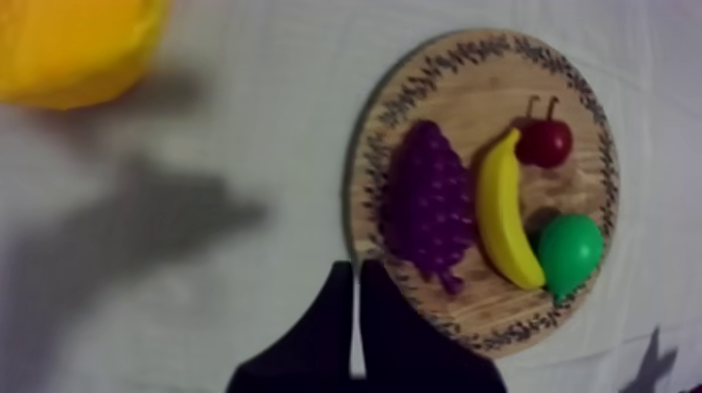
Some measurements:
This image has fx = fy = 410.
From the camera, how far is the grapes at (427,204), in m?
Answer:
0.291 m
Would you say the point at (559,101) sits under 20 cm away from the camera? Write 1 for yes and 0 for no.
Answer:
0
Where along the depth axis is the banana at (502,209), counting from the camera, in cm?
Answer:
32.7 cm
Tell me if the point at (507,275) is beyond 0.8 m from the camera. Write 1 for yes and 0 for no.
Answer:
0
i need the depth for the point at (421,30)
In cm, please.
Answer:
34.5 cm
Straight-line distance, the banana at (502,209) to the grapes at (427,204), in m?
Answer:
0.082 m
